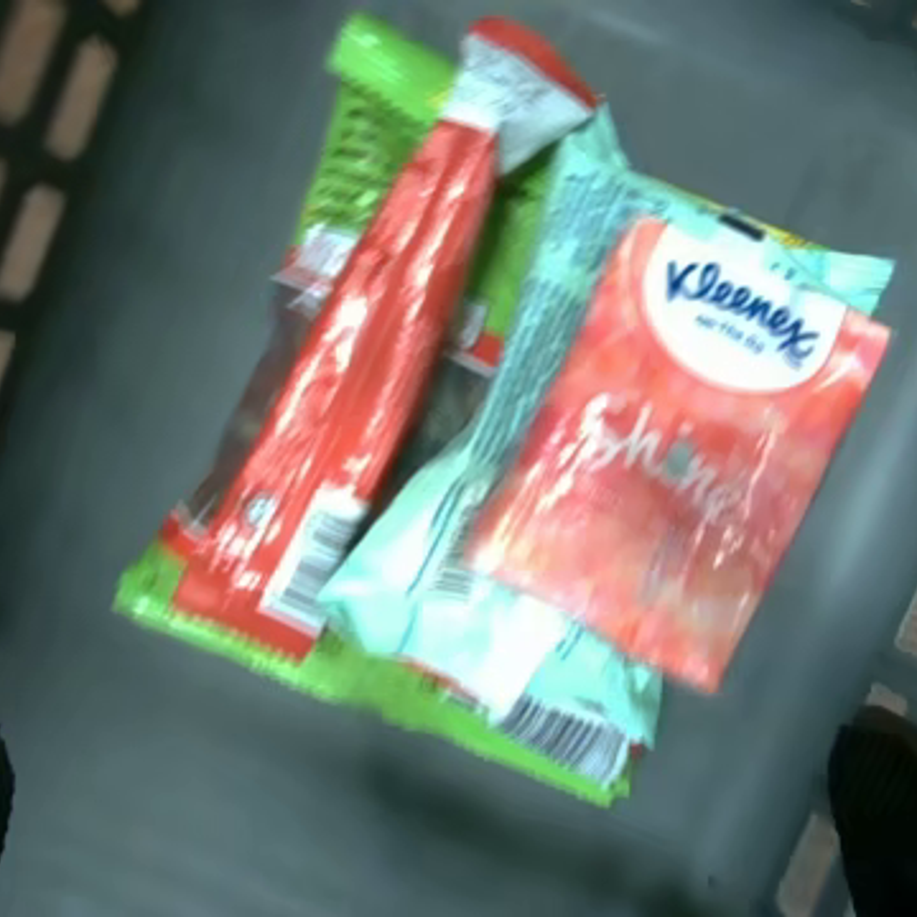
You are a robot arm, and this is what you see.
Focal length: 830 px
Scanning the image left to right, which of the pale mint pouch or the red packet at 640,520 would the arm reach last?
The red packet
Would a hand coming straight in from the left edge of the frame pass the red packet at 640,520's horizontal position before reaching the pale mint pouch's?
No
